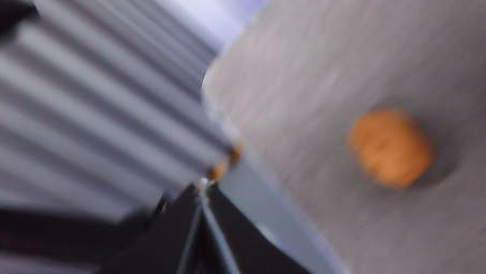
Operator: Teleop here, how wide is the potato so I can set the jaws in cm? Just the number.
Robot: 8.0
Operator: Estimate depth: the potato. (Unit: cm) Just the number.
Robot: 45.4
